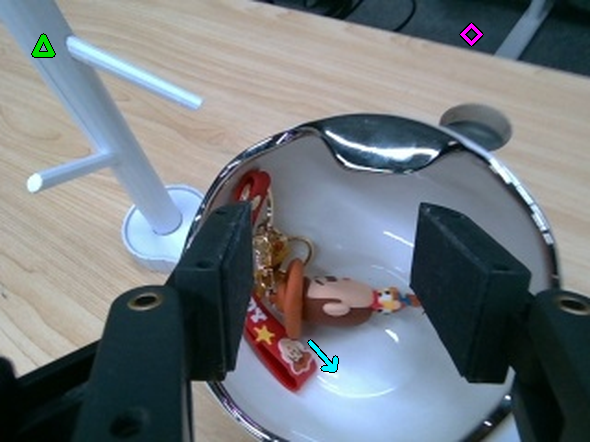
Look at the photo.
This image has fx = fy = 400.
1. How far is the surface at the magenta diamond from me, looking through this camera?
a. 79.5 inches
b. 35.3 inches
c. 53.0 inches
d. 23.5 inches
c. 53.0 inches
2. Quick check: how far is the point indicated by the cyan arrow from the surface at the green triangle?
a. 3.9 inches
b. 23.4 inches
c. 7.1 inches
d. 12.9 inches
c. 7.1 inches
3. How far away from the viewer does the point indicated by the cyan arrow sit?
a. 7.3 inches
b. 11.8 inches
a. 7.3 inches
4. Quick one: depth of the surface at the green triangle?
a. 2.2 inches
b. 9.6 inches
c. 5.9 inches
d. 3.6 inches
c. 5.9 inches
